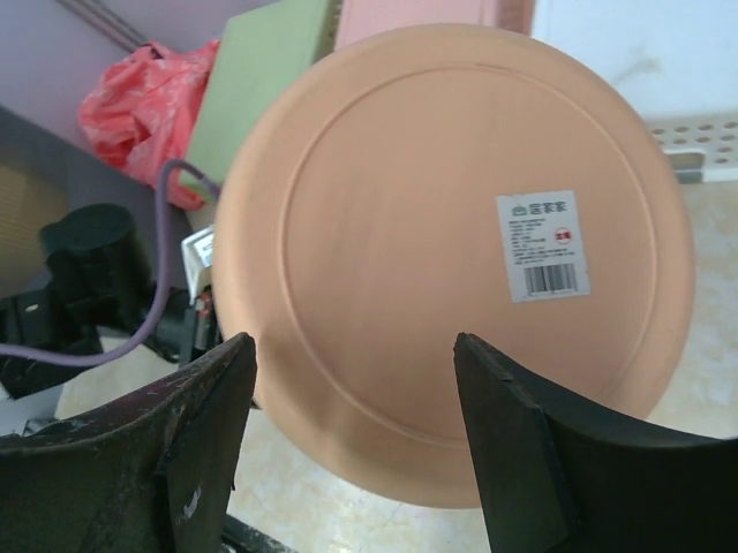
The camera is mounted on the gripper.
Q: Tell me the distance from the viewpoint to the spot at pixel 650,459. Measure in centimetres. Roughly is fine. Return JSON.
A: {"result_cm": 5}
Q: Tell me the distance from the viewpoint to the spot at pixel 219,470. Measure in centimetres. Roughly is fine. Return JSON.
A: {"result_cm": 11}
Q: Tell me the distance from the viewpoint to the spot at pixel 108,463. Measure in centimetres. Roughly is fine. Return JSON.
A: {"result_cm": 6}
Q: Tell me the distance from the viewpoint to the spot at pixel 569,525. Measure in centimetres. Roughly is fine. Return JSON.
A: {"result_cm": 7}
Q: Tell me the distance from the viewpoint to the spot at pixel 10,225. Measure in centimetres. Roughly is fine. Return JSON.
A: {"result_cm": 47}
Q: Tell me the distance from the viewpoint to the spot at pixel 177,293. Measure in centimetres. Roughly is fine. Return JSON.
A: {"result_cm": 40}
